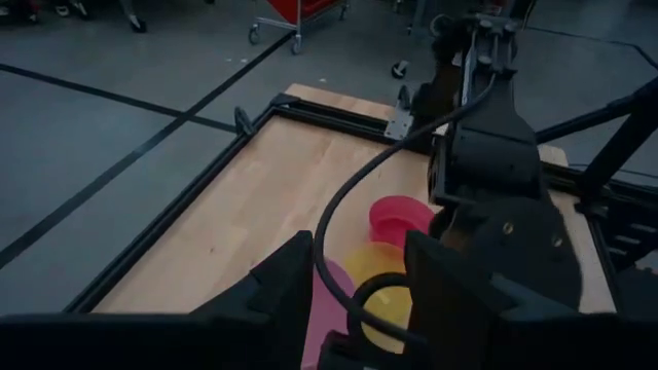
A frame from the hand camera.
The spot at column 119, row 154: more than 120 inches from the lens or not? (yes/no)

no

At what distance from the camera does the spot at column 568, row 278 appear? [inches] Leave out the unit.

6.8

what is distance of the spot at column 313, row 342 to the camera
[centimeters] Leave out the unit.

44.2

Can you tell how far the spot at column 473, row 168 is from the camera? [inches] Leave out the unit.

9.4

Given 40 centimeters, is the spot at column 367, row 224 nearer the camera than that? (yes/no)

no

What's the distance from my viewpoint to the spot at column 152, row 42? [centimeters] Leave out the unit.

307.5

